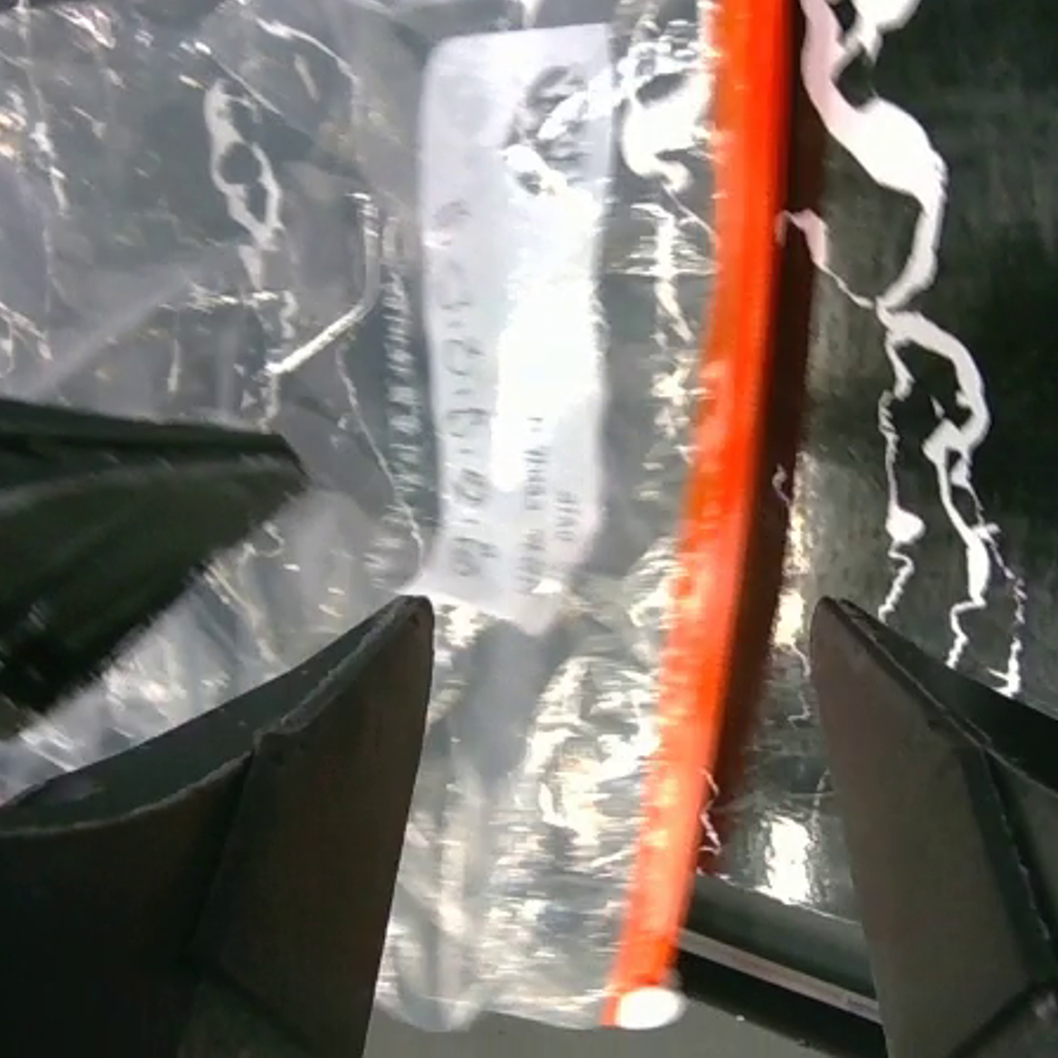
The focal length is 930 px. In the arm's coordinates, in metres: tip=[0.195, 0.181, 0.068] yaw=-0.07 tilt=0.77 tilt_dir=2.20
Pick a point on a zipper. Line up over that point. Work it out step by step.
Zipper: at (728, 468)
Where the gripper would land: (770, 519)
Gap right in the image ≈ -0.006 m
Gap up in the image ≈ 0.013 m
Image right, in the arm's axes = (cos(yaw), sin(yaw)) = (cos(-0.07), sin(-0.07)) = (0.998, -0.070)
Image up, in the arm's axes = (-sin(yaw), cos(yaw)) = (0.070, 0.998)
Move = gap right * image right + gap up * image up = -0.006 * (0.998, -0.070) + 0.013 * (0.070, 0.998) = (-0.005, 0.013) m
New position = tip + move = (0.195, 0.181) + (-0.005, 0.013) = (0.190, 0.194) m
Length of the move = sqrt((-0.005)^2 + 0.013^2) = 0.014 m
Lined up to begin with (within 0.02 m)? 0.014 < 0.02, so yes
